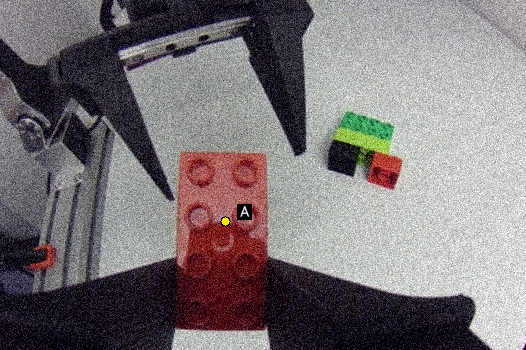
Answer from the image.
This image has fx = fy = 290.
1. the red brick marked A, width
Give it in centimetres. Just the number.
3.0
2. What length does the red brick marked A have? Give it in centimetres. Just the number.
6.1
